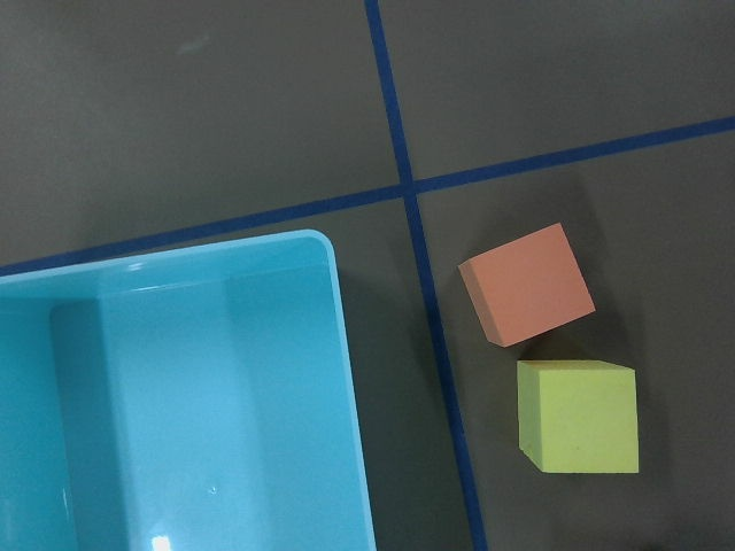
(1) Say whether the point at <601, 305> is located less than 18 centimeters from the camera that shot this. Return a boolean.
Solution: false
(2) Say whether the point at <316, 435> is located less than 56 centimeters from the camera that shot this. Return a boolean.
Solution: true
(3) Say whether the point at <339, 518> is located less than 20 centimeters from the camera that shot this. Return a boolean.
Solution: false
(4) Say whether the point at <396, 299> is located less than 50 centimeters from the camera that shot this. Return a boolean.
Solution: true
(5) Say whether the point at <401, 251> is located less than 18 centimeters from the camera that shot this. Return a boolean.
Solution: false
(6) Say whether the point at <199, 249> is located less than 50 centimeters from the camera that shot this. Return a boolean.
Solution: true
